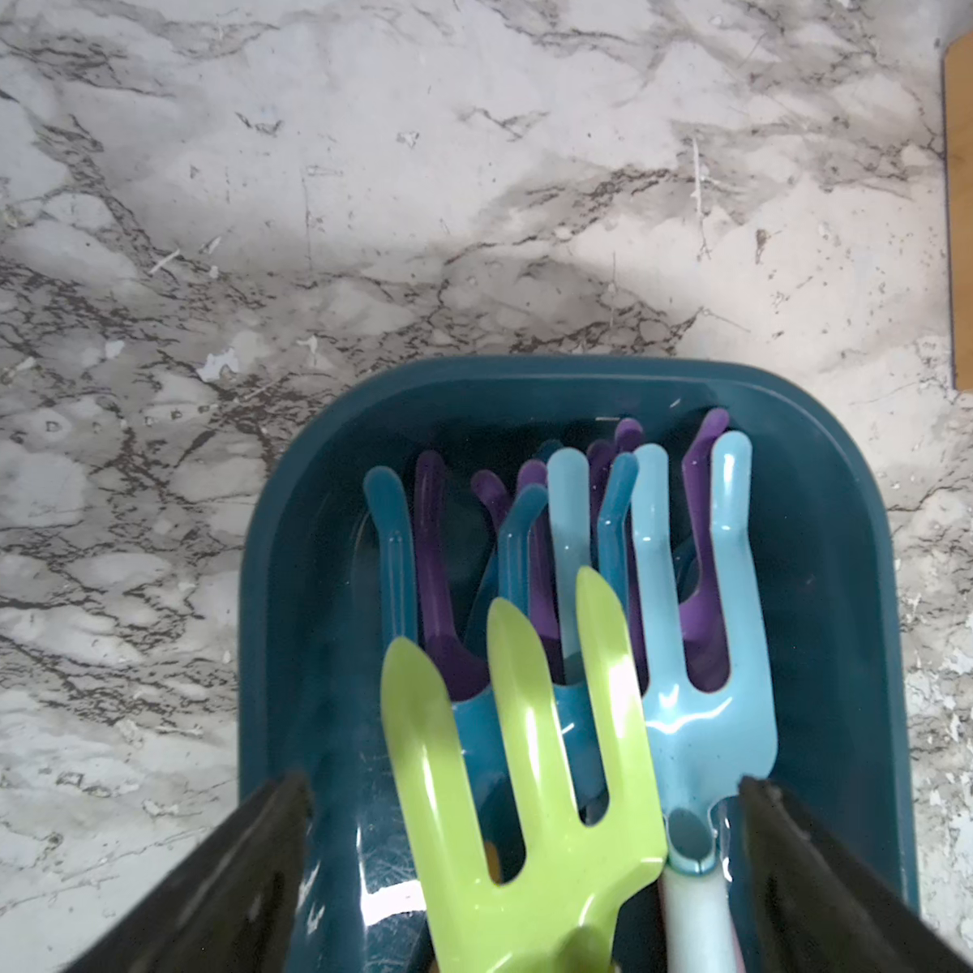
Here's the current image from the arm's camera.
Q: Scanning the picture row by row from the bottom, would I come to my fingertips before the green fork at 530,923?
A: no
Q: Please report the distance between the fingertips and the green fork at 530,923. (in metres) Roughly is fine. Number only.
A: 0.04
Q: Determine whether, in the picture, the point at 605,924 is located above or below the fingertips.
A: below
